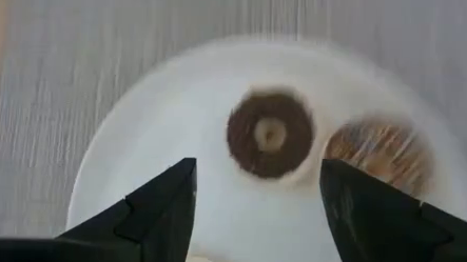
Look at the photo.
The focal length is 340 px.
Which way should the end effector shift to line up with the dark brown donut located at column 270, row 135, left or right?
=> Right
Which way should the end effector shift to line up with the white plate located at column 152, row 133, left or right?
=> Left
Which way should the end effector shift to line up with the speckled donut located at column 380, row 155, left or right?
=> Right
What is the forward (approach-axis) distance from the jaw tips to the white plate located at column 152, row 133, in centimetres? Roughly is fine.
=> 8cm
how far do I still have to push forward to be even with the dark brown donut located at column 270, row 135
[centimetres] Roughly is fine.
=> 6cm
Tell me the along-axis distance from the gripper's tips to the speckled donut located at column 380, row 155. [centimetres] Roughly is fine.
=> 3cm
